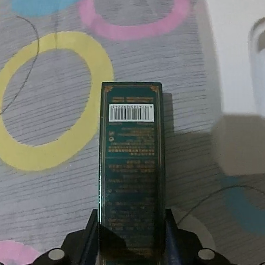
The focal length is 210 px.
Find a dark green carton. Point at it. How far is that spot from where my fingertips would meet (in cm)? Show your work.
Where the fingertips would meet: at (131, 217), depth ~ 13.1 cm
Dark green carton: at (132, 172), depth ~ 10.9 cm
Forward = object depth - fingertip depth = 10.9 - 13.1 = -2.2 cm
Right of the fingertips ~ 0.1 cm
Down from the fingertips ~ -3.0 cm
Total distance = sqrt(forward**2 + right**2 + down**2) = sqrt((-2.2)**2 + 0.1**2 + (-3.0)**2) = 3.7 cm
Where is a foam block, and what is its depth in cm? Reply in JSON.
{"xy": [229, 35], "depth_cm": 7.3}
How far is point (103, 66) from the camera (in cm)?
13.5
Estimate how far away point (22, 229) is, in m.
0.12
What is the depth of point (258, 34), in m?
0.07
